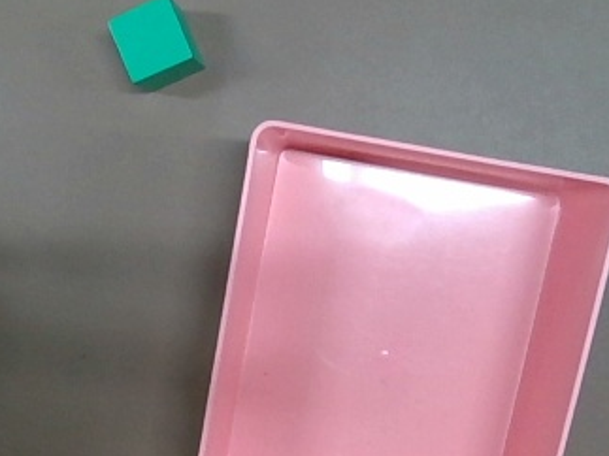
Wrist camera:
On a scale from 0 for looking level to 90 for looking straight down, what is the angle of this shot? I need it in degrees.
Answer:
86
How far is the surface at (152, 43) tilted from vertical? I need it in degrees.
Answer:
86
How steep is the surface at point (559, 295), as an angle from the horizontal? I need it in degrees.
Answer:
86
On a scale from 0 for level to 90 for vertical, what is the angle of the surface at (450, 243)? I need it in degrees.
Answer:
0
